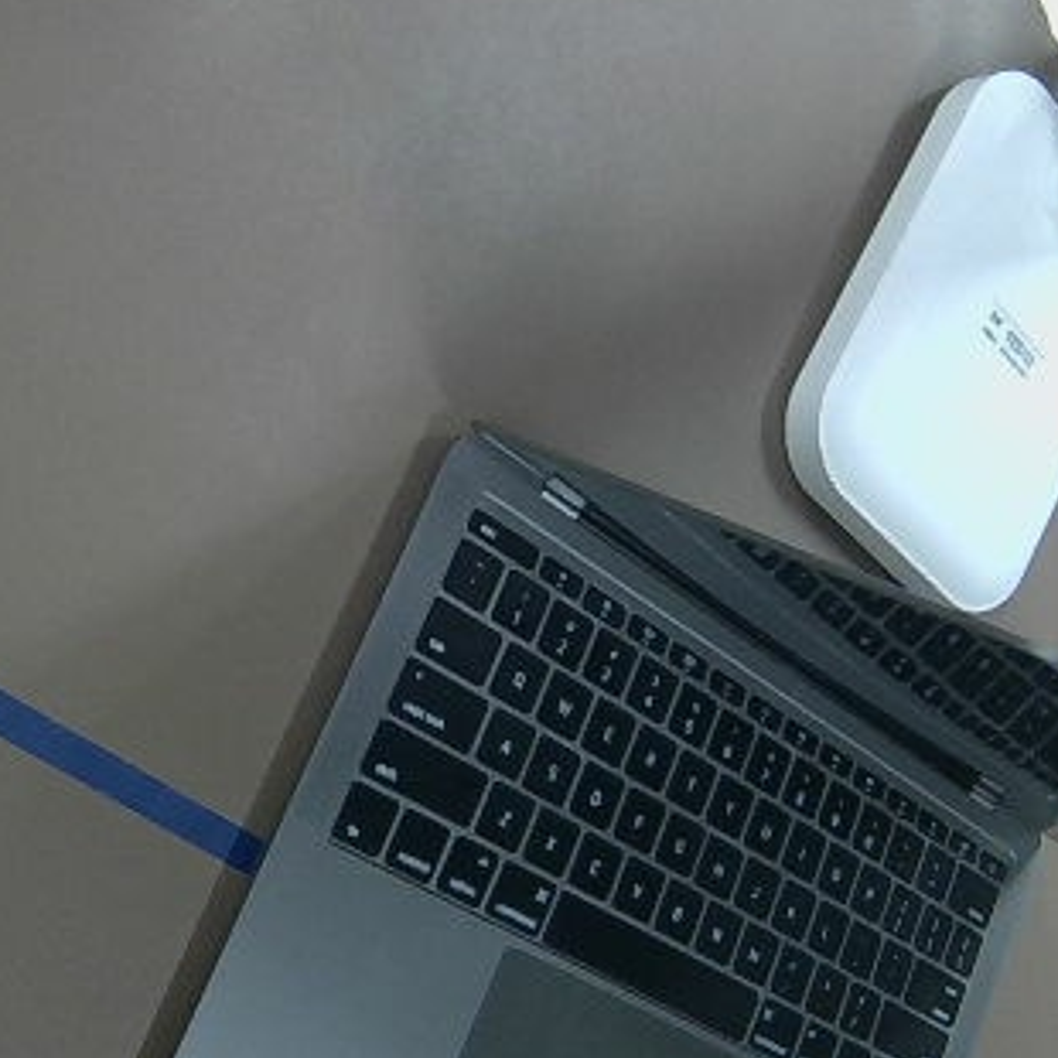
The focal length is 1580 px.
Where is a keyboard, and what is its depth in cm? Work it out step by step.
Position in the image: (592, 783)
Edge pixels: (616, 981), (760, 691)
Size in pixels = sqrt((760 - 616)**2 + (981 - 691)**2) = 324 px
Real size ~ 10.3 cm
Distance = focal length * real size / size in pixels = 1580 * 10.3 / 324 = 50.2 cm
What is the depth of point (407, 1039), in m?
0.441
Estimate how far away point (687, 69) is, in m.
0.486
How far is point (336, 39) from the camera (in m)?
0.420
